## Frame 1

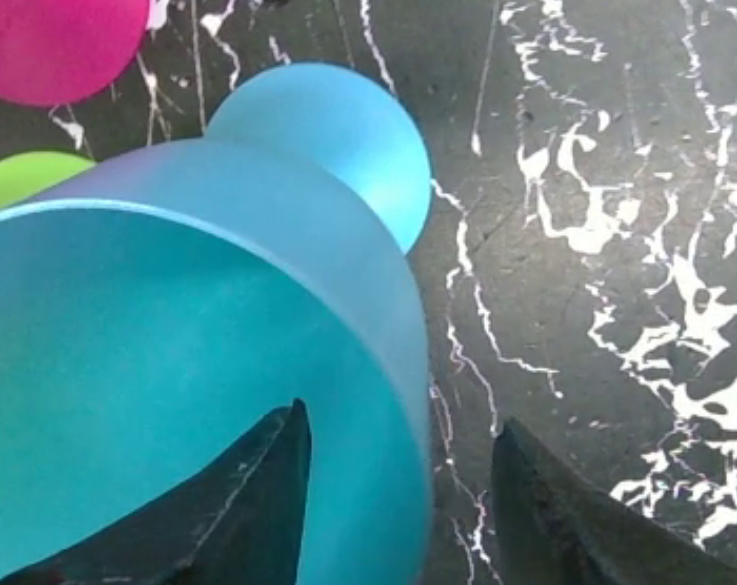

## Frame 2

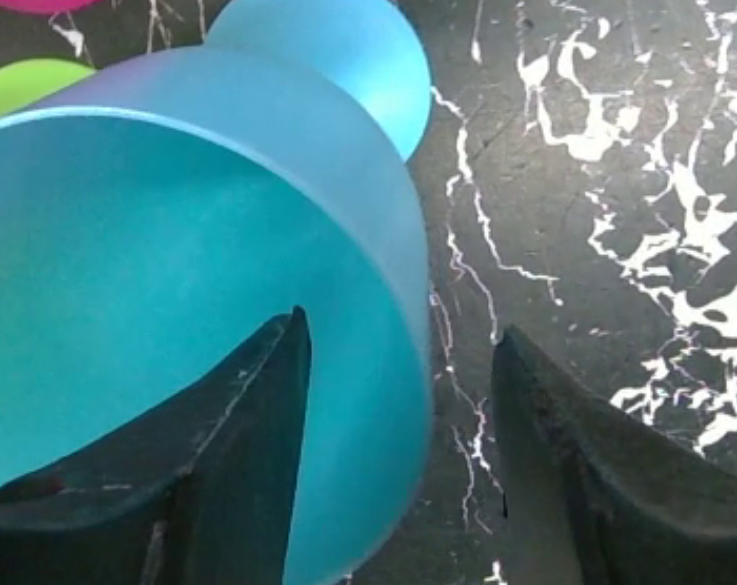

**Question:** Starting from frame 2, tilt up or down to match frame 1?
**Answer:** up

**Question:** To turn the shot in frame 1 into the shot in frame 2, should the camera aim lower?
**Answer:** yes

